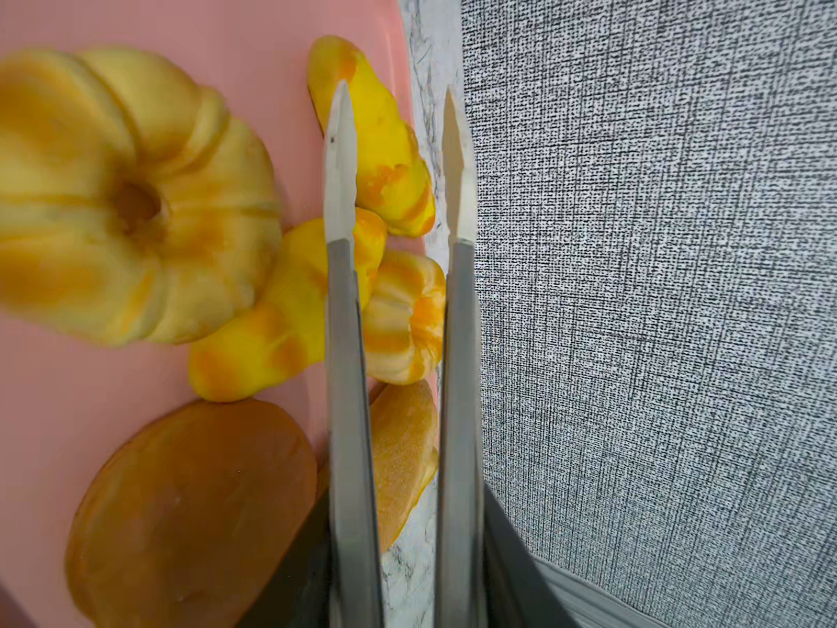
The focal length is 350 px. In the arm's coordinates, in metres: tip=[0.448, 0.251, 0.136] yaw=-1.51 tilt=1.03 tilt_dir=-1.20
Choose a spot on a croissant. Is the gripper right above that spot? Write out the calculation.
Croissant: pixel (101, 199)
Where the gripper would land: (202, 406)
Gap right in the picture ≈ -0.031 m
Gap up in the picture ≈ 0.075 m
Picture right, in the arm's axes = (cos(yaw), sin(yaw)) = (cos(-1.51), sin(-1.51)) = (0.061, -0.998)
Picture up, in the arm's axes = (-sin(yaw), cos(yaw)) = (0.998, 0.061)
Move = gap right · picture right + gap up · picture up = -0.031 · (0.061, -0.998) + 0.075 · (0.998, 0.061) = (0.073, 0.036) m
New position = tip + move = (0.448, 0.251) + (0.073, 0.036) = (0.521, 0.287) m
Length of the move = √(0.073² + 0.036²) = 0.081 m
Lined up (within 0.02 m)? 0.081 ≥ 0.02, so no
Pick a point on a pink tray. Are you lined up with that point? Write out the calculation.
Pink tray: pixel (35, 402)
Where the gripper would land: (202, 406)
Gap right in the picture ≈ -0.042 m
Gap up in the picture ≈ 0.015 m
Picture right, in the arm's axes = (cos(yaw), sin(yaw)) = (cos(-1.51), sin(-1.51)) = (0.061, -0.998)
Picture up, in the arm's axes = (-sin(yaw), cos(yaw)) = (0.998, 0.061)
Move = gap right · picture right + gap up · picture up = -0.042 · (0.061, -0.998) + 0.015 · (0.998, 0.061) = (0.012, 0.043) m
New position = tip + move = (0.448, 0.251) + (0.012, 0.043) = (0.460, 0.294) m
Length of the move = √(0.012² + 0.043²) = 0.045 m
Lined up (within 0.02 m)? 0.045 ≥ 0.02, so no
